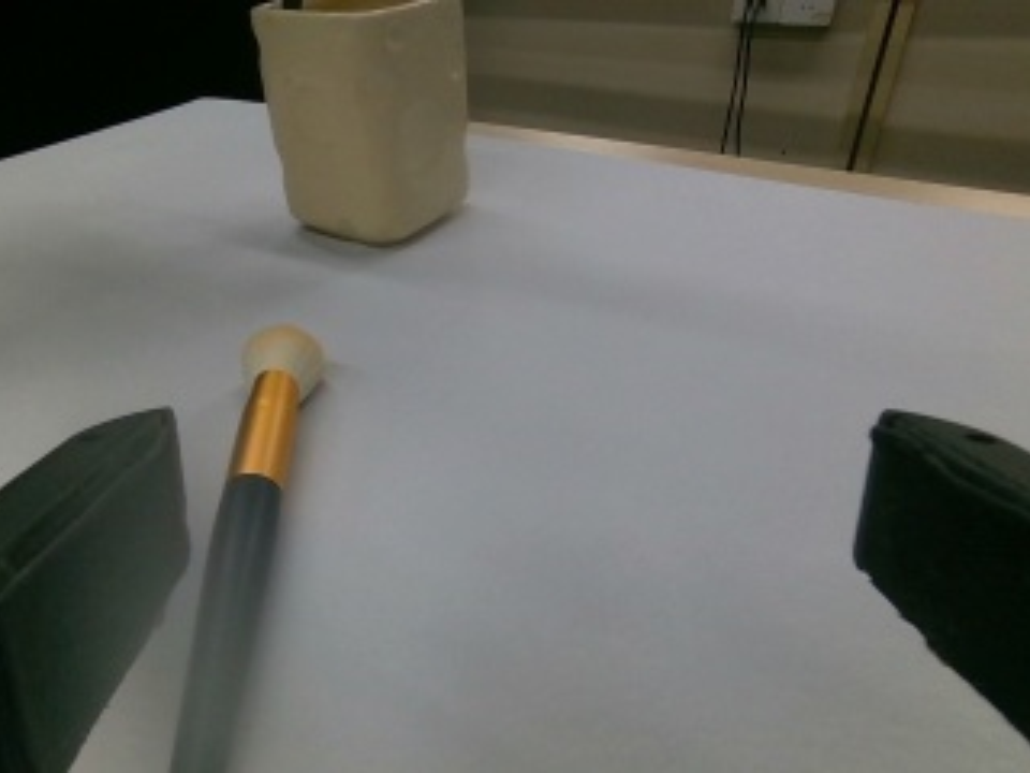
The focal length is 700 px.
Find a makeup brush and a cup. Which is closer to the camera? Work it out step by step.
Makeup brush: pixel (284, 355), depth ≈ 23.8 cm
Cup: pixel (365, 56), depth ≈ 30.0 cm
Compare the depths: 23.8 < 30.0
Closer: makeup brush
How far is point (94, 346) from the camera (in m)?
0.293
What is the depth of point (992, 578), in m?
0.070
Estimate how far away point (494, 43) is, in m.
1.571
